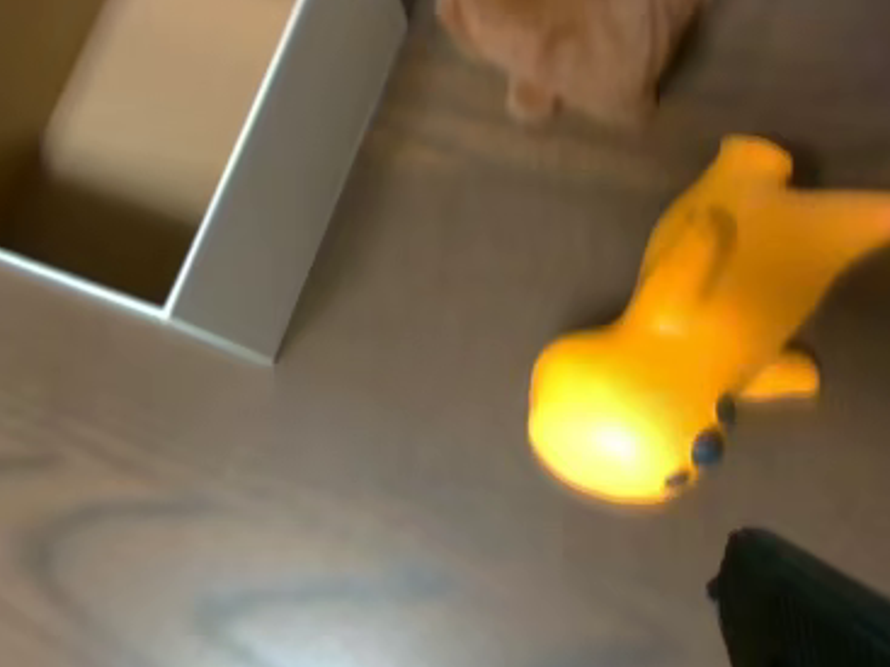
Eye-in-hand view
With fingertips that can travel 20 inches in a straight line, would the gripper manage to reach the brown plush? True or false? True.
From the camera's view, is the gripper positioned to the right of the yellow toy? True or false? False.
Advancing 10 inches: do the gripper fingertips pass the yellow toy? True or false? True.
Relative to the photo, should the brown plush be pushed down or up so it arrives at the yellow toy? down
